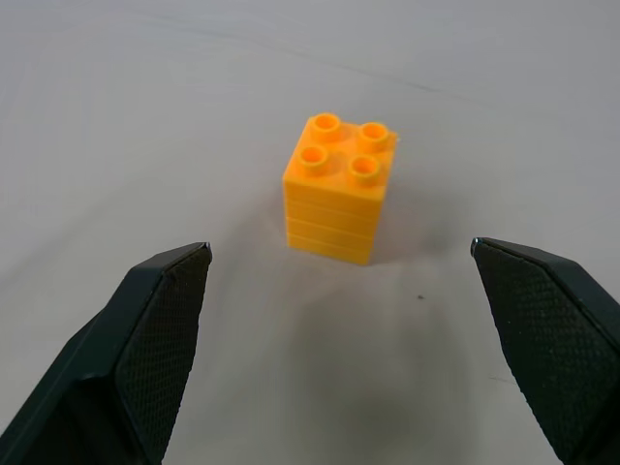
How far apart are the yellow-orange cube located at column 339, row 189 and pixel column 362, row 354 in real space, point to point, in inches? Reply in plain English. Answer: The yellow-orange cube located at column 339, row 189 and pixel column 362, row 354 are 2.1 in apart.
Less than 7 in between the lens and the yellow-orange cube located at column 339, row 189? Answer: yes
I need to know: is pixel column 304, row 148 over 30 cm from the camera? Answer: no
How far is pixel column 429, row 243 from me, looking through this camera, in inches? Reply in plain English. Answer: The distance between the lens and pixel column 429, row 243 is 6.0 in.
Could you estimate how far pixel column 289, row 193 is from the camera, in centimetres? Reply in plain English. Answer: Pixel column 289, row 193 lies at roughly 12.8 cm from the camera.
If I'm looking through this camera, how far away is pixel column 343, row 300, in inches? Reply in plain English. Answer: The range from the camera to pixel column 343, row 300 is 5.4 in.
